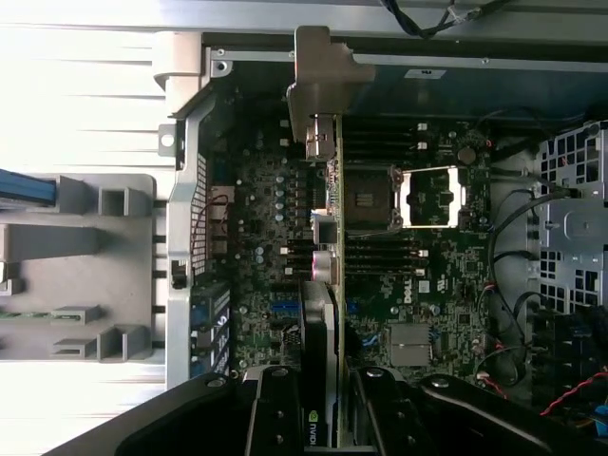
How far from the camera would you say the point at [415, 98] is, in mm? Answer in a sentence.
Seen from the camera, the point at [415, 98] lies at a depth of 357 millimeters.
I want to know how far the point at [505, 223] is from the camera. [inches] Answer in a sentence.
The depth of the point at [505, 223] is 15.0 inches.
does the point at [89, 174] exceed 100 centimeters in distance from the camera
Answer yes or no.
no
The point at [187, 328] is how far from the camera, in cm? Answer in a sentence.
The distance from the camera to the point at [187, 328] is 25.5 centimeters.
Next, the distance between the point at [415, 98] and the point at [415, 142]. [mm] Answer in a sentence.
The straight-line distance between the point at [415, 98] and the point at [415, 142] is 60 millimeters.
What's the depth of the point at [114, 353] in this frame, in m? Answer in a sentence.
Seen from the camera, the point at [114, 353] lies at a depth of 0.387 meters.
